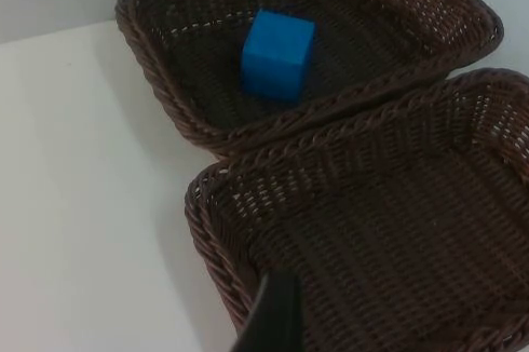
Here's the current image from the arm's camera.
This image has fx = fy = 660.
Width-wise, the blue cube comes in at 5.4cm.
